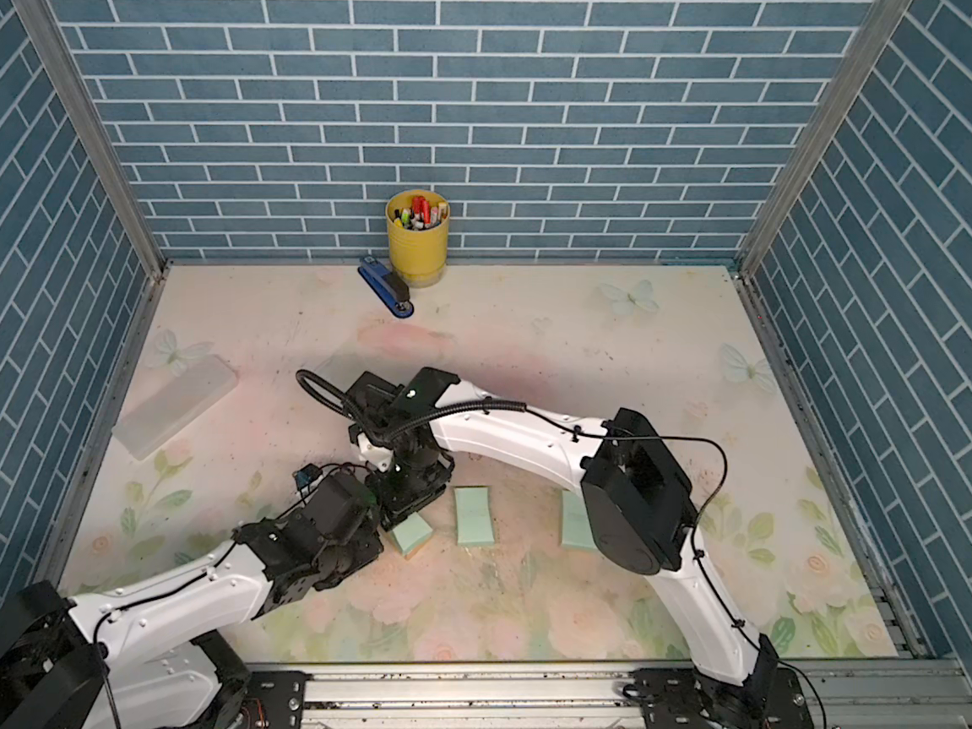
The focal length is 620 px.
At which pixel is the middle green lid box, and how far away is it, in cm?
(474, 508), 89.2 cm
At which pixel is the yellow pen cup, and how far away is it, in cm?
(420, 258), 114.5 cm
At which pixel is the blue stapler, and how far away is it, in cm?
(384, 284), 115.0 cm
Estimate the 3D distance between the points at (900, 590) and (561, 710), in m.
0.535
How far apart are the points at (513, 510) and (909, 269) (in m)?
0.643
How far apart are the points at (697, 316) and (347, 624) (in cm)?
81.2
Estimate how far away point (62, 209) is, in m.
0.965
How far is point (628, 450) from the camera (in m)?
0.588
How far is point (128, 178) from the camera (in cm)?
110.8
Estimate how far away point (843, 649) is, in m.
0.803
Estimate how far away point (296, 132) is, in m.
1.047
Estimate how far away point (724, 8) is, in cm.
88.9
